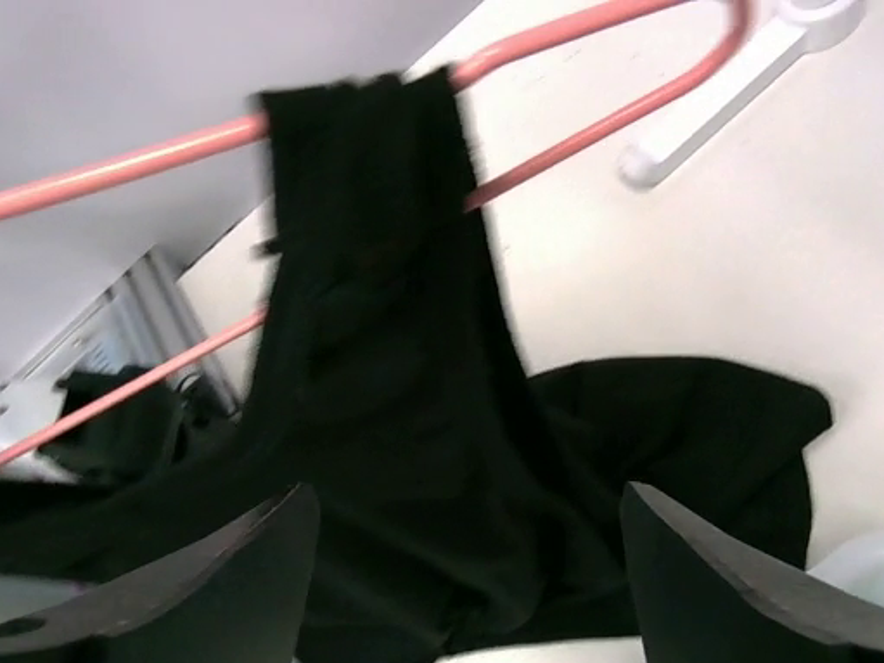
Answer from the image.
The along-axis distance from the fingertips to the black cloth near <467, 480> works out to 0.072 m.
